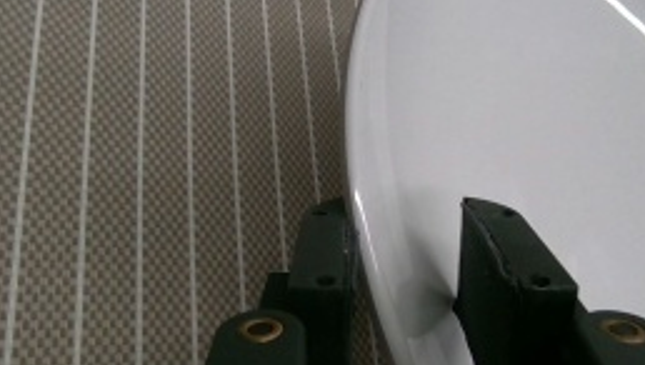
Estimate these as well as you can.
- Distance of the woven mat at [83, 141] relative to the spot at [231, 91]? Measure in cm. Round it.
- Going straight from the spot at [231, 91] to the woven mat at [83, 141] covers 4 centimeters.
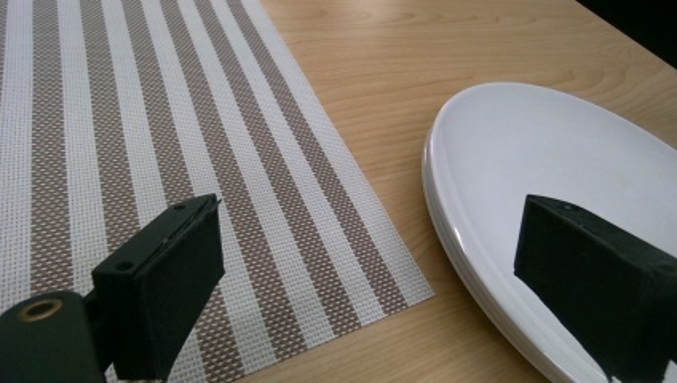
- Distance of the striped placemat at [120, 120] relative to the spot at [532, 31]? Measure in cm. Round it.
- Going straight from the spot at [532, 31] to the striped placemat at [120, 120] covers 41 centimeters.
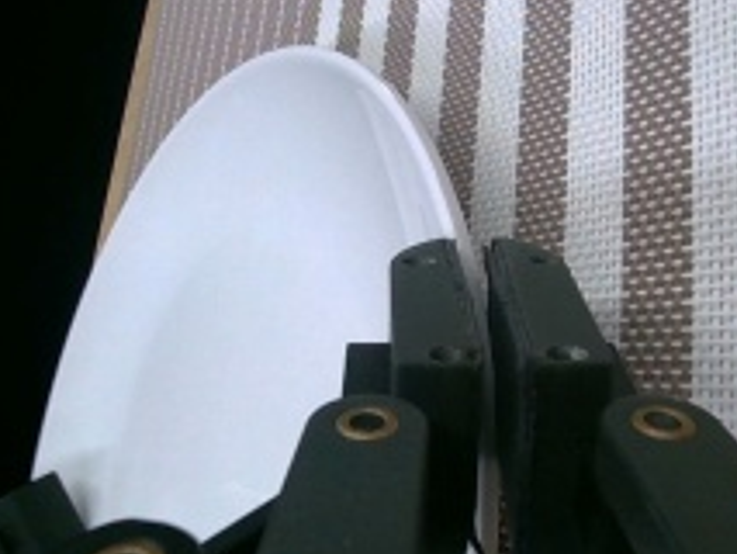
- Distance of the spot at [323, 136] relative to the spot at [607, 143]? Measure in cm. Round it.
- Going straight from the spot at [607, 143] to the spot at [323, 136] covers 7 centimeters.
